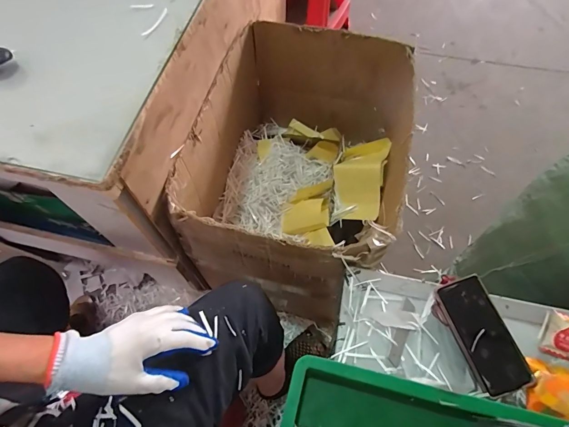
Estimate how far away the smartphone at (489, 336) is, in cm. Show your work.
Opposite edges: (455, 280), (511, 392)
Real span across the line of sight ≈ 18.7 cm
Span in the image = √((511 - 455)² + (392 - 280)²) = 125 px
Focal length ≈ 340 px
Distance from the camera = focal length × real span / span in the image = 340 × 18.7 / 125 = 50.9 cm
